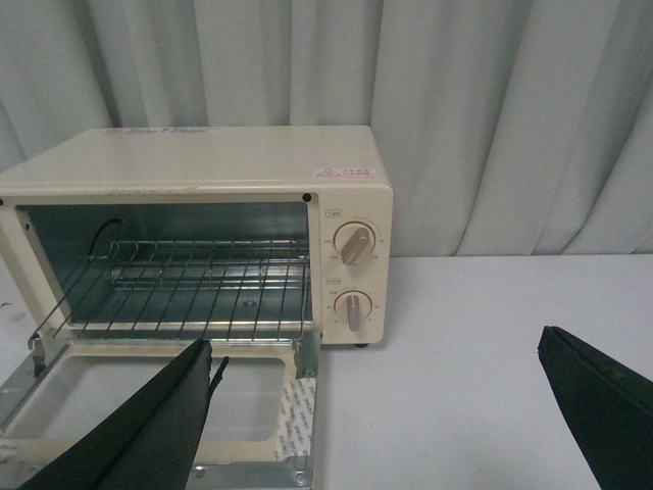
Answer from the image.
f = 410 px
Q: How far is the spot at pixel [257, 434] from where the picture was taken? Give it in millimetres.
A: Seen from the camera, the spot at pixel [257, 434] lies at a depth of 371 mm.
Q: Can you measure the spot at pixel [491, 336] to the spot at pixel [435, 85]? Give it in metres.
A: As the crow flies, the spot at pixel [491, 336] to the spot at pixel [435, 85] is 0.306 m.
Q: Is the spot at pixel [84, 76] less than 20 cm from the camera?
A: no
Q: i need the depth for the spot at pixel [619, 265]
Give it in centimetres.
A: Along the camera's viewing axis, the spot at pixel [619, 265] is 60.7 cm out.
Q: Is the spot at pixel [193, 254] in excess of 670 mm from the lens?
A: no
